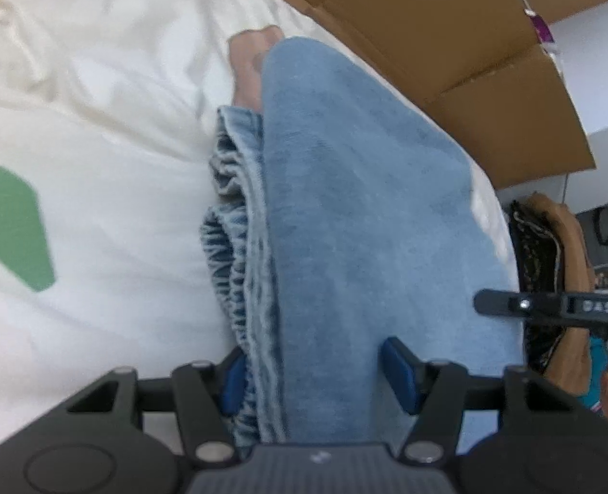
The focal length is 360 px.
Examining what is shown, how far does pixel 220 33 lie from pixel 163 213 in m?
0.130

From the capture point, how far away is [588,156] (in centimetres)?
43.4

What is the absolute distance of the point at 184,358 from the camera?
144mm

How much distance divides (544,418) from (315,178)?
0.395ft

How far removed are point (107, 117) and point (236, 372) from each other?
124 millimetres

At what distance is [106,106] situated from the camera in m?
0.138

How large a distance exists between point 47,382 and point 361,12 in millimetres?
480

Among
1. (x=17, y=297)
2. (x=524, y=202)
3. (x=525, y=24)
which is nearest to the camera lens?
(x=17, y=297)

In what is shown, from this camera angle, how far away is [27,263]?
0.353 feet

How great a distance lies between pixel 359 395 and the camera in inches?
4.94

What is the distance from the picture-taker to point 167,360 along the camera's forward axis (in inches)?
5.45

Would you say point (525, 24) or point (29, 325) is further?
point (525, 24)

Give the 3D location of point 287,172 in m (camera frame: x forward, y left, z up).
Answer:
(0.144, 0.007, 0.030)

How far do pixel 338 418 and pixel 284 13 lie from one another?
293 millimetres

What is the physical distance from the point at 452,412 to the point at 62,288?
136 millimetres

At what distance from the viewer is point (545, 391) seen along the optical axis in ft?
0.234

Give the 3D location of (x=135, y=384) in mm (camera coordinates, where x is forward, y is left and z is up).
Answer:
(83, 45, -35)

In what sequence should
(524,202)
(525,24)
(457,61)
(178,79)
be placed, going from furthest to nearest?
(524,202), (457,61), (525,24), (178,79)

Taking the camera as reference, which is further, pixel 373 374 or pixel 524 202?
pixel 524 202

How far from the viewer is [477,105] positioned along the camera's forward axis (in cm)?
44.7

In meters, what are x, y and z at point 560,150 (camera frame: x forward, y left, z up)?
(0.451, -0.402, 0.162)

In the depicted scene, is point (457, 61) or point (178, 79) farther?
point (457, 61)

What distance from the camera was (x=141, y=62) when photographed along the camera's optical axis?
15.4 centimetres
